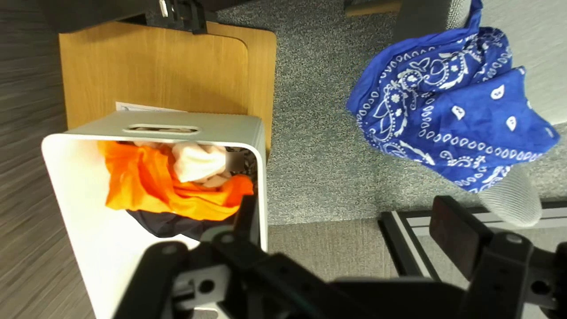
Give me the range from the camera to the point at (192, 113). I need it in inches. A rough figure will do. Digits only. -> 22
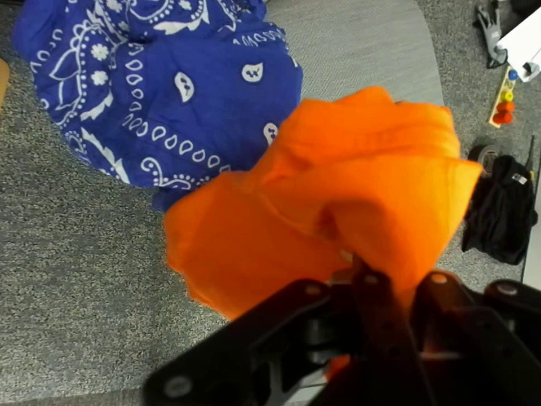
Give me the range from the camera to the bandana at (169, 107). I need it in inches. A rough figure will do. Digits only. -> 10
